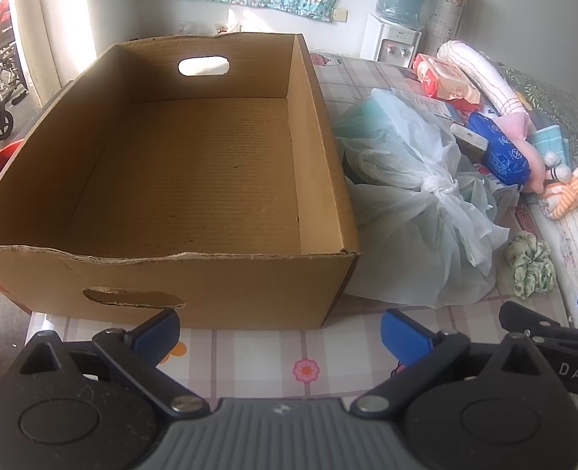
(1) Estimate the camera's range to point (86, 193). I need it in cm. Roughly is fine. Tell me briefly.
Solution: 31 cm, roughly.
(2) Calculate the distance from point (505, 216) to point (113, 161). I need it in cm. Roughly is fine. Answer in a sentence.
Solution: My estimate is 53 cm.
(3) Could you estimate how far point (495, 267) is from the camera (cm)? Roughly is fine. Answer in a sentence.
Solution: The depth is 30 cm.
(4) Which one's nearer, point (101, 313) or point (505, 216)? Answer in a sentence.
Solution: Point (101, 313) is the nearer one.
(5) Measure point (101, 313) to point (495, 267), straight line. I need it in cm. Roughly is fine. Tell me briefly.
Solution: ~40 cm
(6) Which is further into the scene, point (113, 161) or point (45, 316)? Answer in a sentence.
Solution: Point (113, 161) is deeper.
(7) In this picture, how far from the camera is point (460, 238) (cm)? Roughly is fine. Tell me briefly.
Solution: About 23 cm.
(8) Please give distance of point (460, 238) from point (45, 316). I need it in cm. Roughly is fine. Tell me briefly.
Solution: Estimated: 38 cm.
